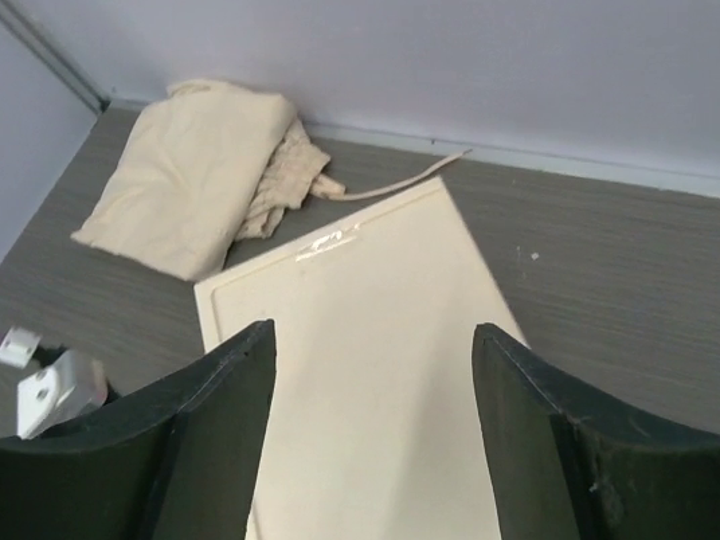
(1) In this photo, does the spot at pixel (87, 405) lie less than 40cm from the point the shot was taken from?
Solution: Yes.
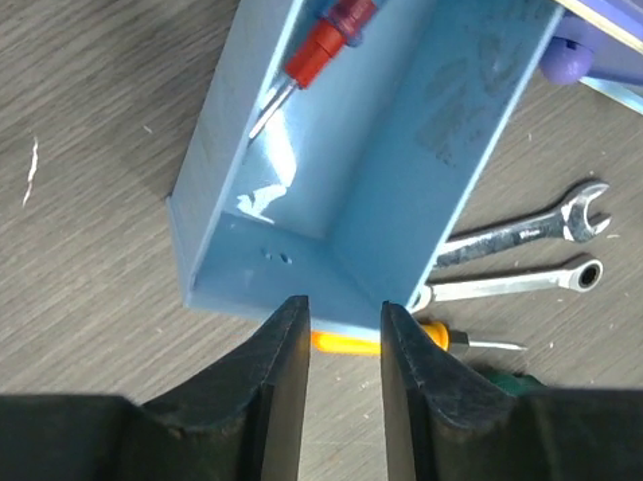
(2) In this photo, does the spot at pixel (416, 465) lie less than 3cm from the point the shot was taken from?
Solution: No.
